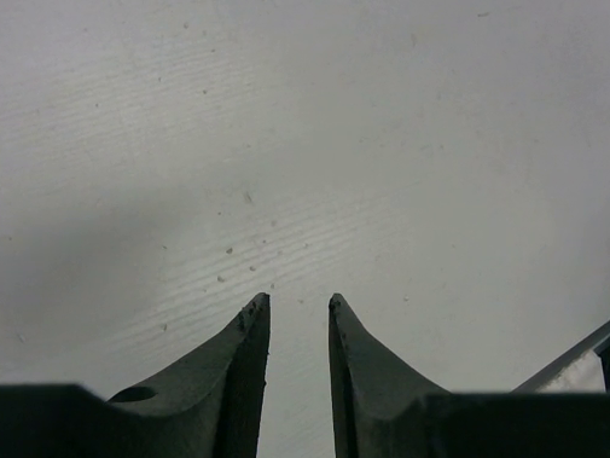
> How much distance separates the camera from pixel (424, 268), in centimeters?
30.6 centimeters.
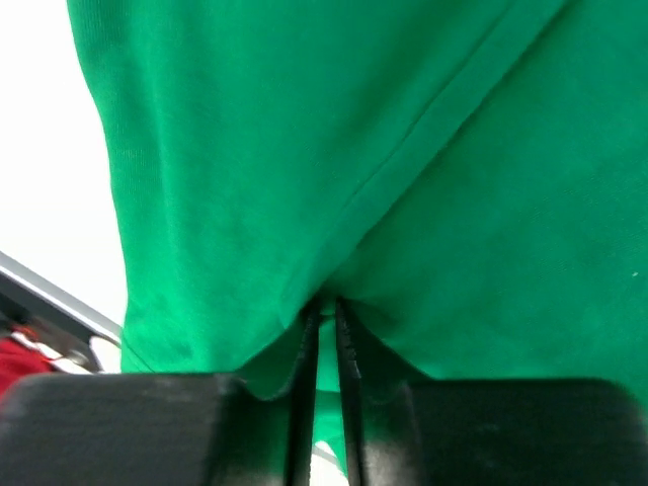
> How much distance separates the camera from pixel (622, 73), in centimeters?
7.7 centimeters.
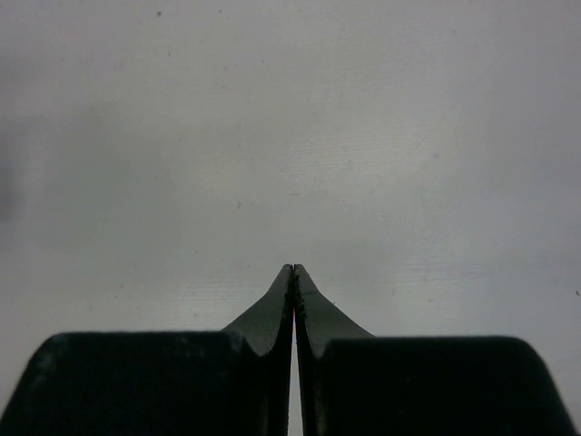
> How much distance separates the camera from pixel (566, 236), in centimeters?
35.3 centimeters.
